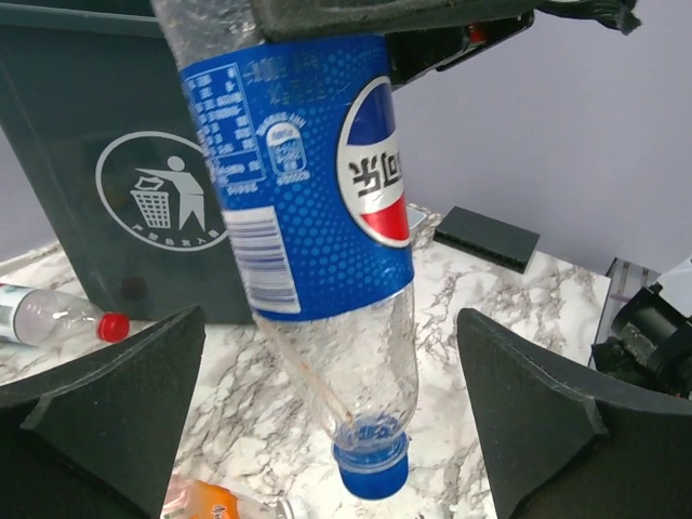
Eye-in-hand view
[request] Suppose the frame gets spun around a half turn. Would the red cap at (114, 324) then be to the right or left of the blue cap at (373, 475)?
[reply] right
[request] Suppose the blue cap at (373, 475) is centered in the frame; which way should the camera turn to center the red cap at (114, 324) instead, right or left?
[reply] left
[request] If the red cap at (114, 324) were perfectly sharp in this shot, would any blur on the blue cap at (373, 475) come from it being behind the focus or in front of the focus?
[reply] in front of the focus
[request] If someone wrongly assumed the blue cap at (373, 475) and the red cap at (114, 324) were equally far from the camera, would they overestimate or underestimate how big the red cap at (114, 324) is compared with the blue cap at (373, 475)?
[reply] underestimate
